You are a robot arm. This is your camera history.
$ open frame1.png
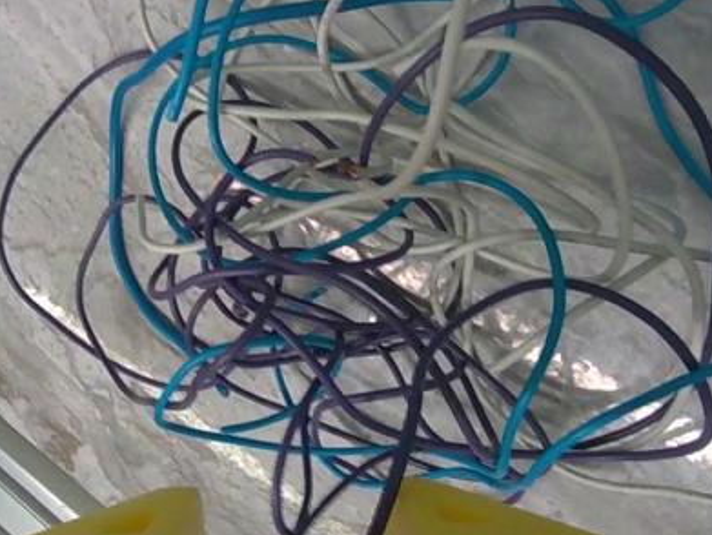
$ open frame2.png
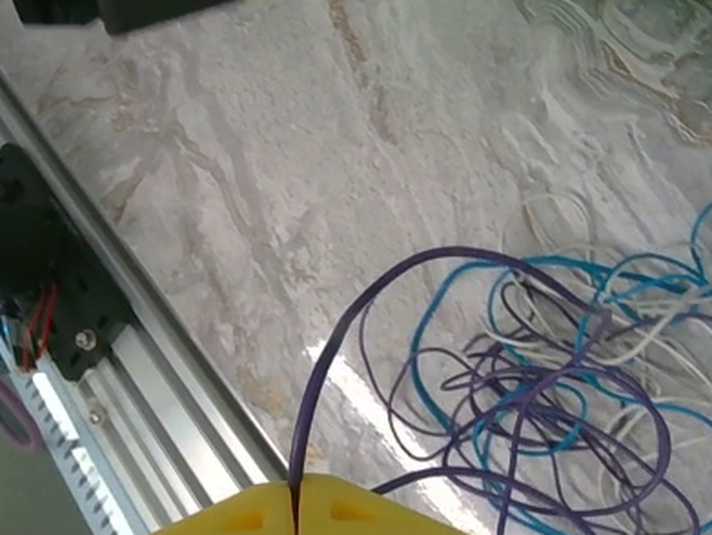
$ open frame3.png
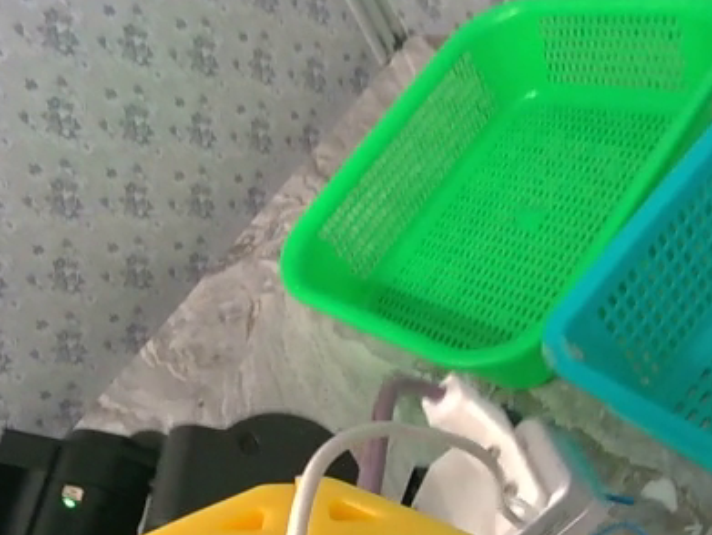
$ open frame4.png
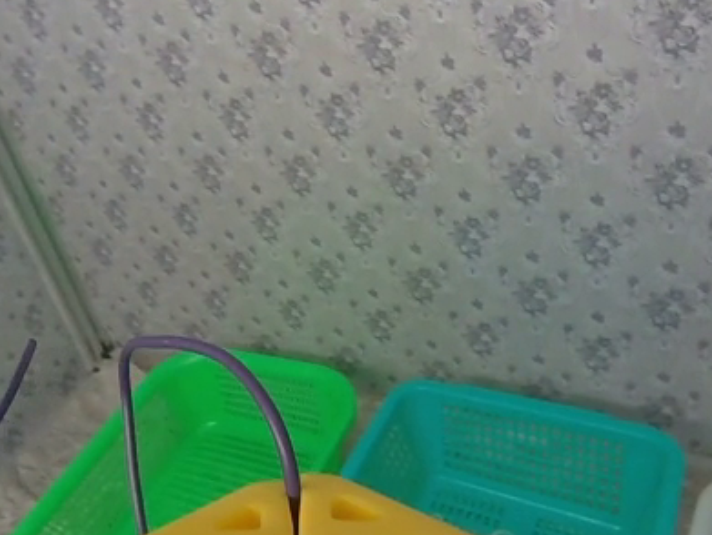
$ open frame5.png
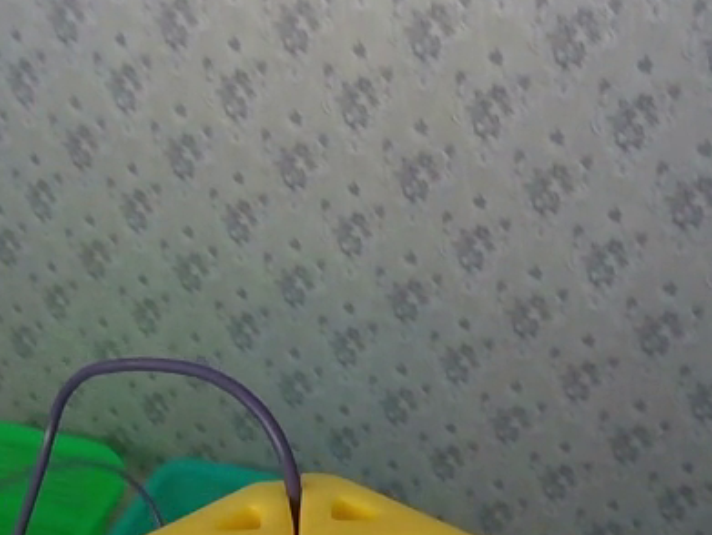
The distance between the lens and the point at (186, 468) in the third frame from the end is 22.4cm.
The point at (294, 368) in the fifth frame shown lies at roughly 78.2cm from the camera.
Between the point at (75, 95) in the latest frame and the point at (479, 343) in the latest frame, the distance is 47.6cm.
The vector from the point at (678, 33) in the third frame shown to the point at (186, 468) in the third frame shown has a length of 55.6cm.
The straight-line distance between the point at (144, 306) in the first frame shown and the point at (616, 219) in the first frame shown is 12.9cm.
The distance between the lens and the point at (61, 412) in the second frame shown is 47.5cm.
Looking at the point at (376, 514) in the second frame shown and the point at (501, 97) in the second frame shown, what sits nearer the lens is the point at (376, 514) in the second frame shown.
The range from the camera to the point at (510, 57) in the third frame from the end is 71.5cm.
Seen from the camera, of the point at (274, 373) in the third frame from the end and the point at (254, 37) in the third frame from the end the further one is the point at (254, 37) in the third frame from the end.
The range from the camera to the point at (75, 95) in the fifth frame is 69.0cm.
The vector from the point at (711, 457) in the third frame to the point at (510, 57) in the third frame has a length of 46.7cm.
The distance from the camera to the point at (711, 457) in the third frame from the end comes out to 35.7cm.
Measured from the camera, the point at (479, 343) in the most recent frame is 72.5cm away.
